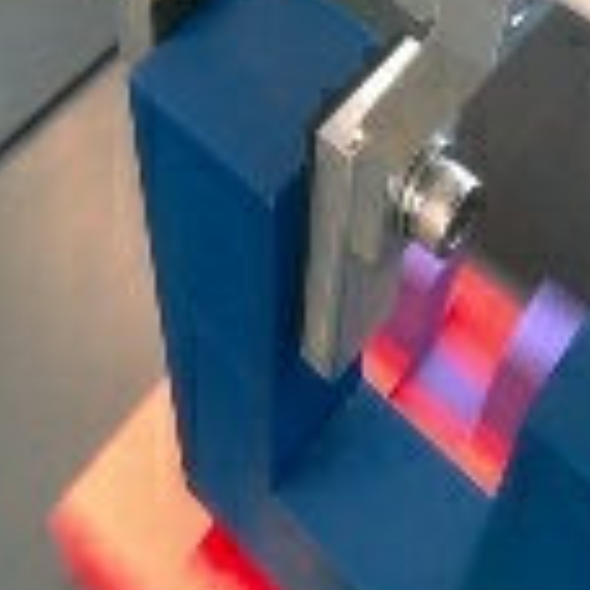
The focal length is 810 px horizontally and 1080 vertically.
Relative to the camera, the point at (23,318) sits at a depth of 50.1 centimeters.
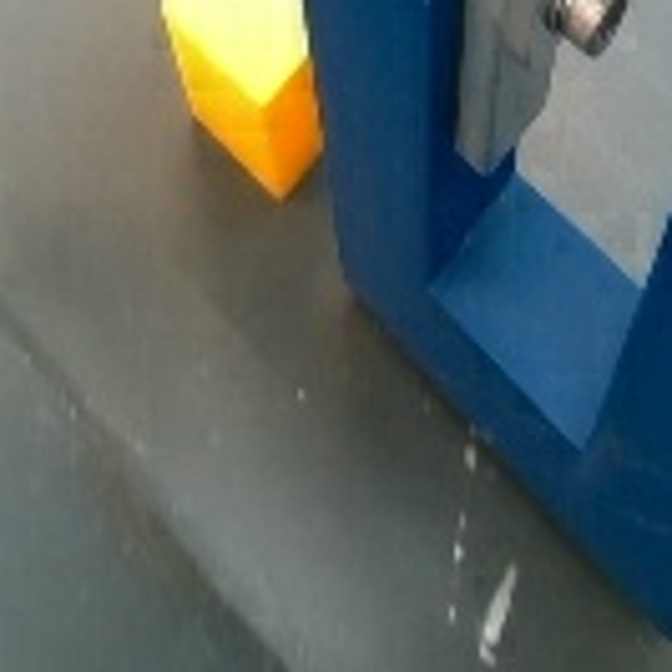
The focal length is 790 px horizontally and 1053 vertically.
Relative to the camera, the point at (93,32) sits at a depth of 24.4 centimeters.
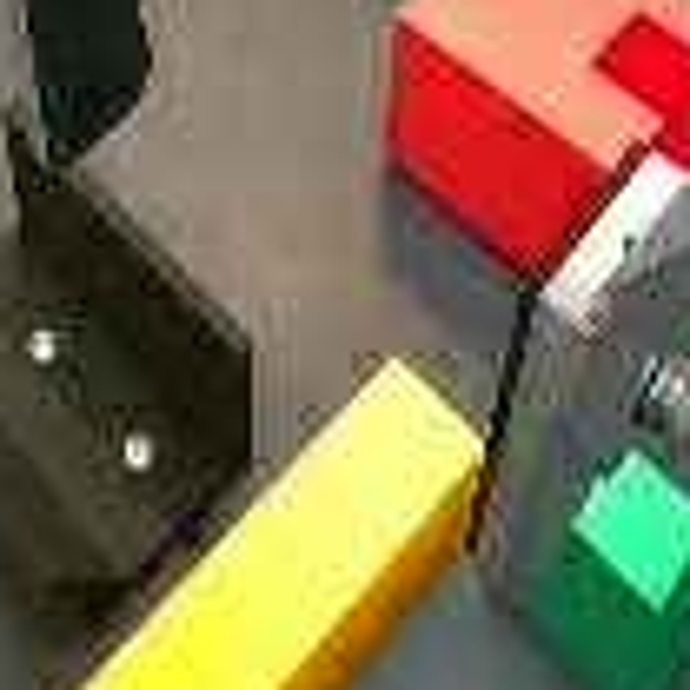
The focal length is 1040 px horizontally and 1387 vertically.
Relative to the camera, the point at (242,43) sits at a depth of 46.8 centimeters.
